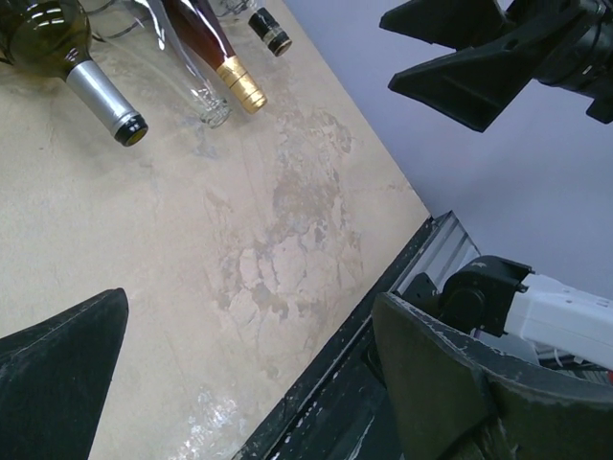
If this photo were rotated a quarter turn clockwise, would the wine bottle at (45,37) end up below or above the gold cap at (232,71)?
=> above
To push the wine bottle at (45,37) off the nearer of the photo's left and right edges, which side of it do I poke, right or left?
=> right
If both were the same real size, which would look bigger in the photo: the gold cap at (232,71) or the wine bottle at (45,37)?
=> the wine bottle
